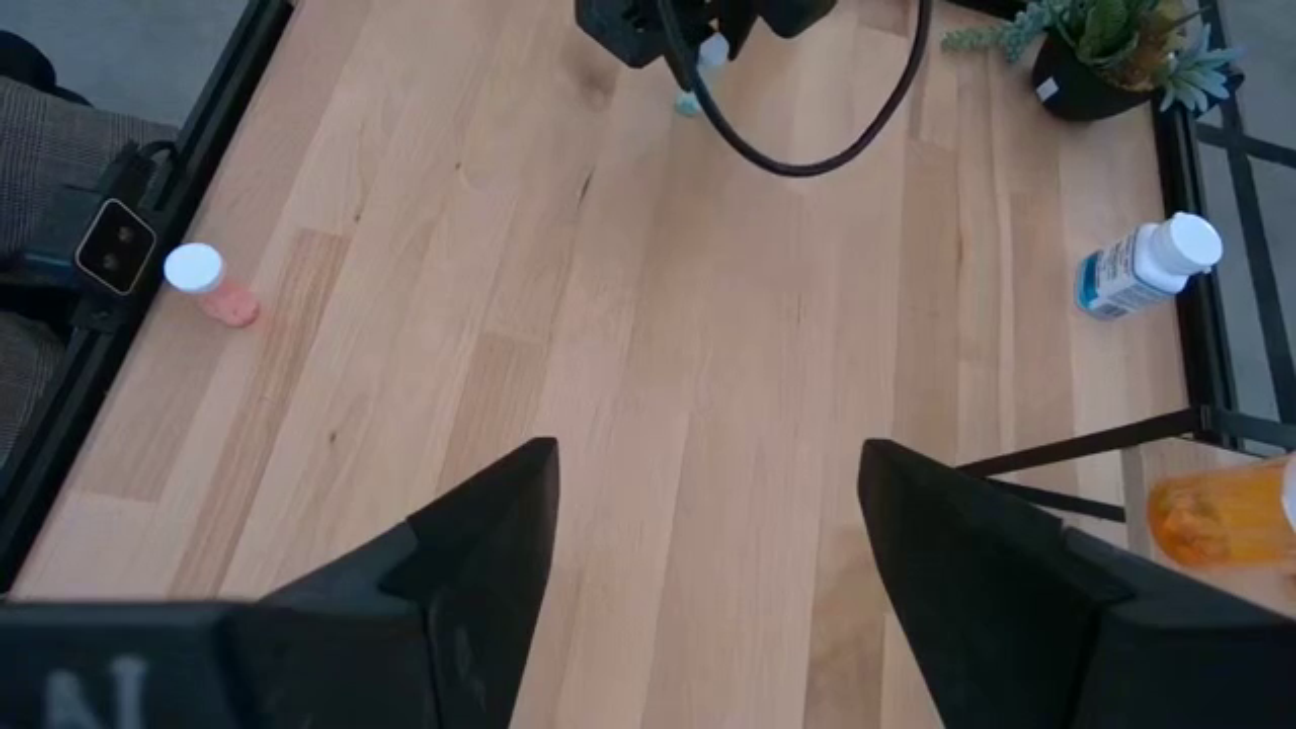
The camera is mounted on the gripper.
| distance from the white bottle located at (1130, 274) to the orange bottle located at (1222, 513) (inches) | 10.0 |
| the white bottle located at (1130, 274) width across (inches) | 2.0 |
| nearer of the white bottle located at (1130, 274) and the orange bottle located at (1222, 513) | orange bottle |
